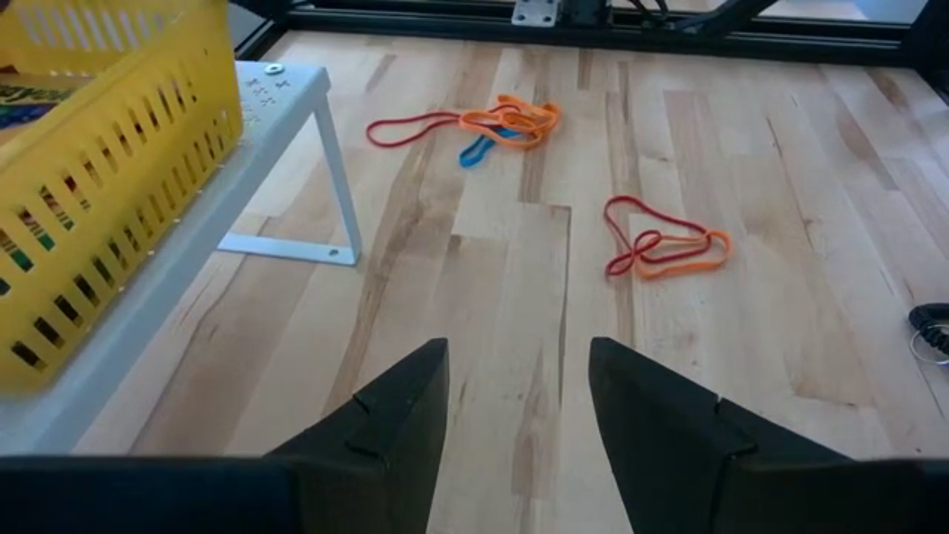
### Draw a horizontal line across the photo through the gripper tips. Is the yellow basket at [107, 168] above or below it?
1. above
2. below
1

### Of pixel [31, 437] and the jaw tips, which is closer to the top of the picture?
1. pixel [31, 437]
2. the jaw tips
2

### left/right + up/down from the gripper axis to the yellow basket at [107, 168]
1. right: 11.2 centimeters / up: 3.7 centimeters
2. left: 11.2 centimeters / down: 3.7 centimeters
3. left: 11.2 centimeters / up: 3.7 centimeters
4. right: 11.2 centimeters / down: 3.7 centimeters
3

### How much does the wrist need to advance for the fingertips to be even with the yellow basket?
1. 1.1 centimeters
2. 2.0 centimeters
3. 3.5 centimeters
3

